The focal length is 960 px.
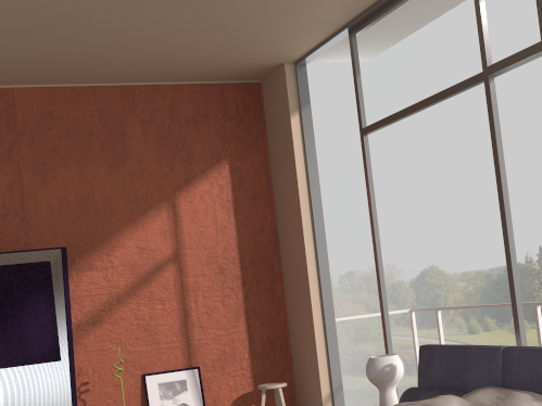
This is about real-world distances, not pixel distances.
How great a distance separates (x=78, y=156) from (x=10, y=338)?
5.12 feet

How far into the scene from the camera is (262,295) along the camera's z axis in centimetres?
806

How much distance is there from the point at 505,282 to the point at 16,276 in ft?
59.9

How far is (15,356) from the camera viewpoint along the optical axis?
22.8 feet

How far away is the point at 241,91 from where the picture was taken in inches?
324

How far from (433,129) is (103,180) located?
57.7 feet

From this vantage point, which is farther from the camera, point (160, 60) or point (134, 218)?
point (134, 218)

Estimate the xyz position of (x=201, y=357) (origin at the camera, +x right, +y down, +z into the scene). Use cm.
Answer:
(-56, 126, 782)

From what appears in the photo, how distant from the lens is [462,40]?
24.3 metres

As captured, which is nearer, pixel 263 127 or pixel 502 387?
pixel 502 387

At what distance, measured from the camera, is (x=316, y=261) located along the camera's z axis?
7633mm

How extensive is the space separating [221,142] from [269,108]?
0.51 m

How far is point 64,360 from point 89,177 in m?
1.50

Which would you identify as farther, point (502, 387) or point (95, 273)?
point (95, 273)

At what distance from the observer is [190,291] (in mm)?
7862

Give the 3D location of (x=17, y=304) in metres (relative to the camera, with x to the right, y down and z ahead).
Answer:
(-1.81, 0.73, 7.02)

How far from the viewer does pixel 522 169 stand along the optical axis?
77.3 ft

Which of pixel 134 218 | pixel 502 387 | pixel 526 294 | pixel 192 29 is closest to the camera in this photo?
pixel 502 387

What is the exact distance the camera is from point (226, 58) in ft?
24.4

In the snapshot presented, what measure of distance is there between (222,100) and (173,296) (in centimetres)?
170

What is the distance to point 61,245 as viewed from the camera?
24.9ft

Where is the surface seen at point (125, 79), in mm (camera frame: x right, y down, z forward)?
(-1150, -976, 7793)

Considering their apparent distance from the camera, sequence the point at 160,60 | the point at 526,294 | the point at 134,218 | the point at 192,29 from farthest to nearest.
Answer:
1. the point at 526,294
2. the point at 134,218
3. the point at 160,60
4. the point at 192,29
